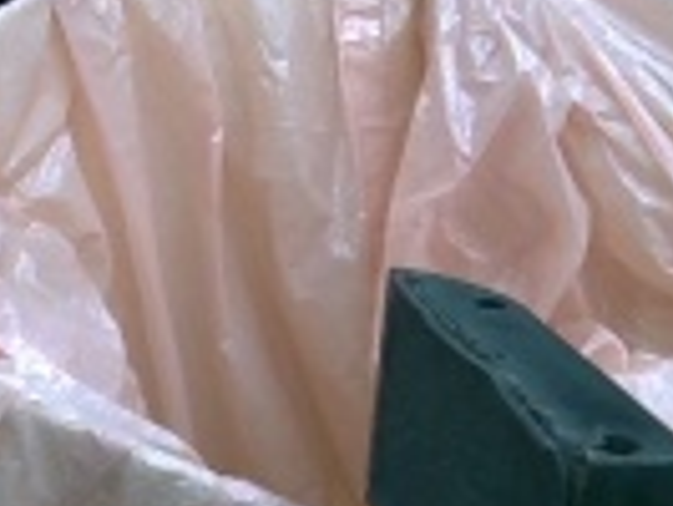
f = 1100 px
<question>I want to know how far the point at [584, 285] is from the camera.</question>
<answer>I'd estimate 224 millimetres.</answer>
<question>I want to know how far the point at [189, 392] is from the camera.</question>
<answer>I'd estimate 250 millimetres.</answer>
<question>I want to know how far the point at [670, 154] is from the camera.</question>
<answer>I'd estimate 222 millimetres.</answer>
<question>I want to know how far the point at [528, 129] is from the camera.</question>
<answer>I'd estimate 219 millimetres.</answer>
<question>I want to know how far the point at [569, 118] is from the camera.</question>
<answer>I'd estimate 222 millimetres.</answer>
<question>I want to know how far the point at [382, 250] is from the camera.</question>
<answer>I'd estimate 250 millimetres.</answer>
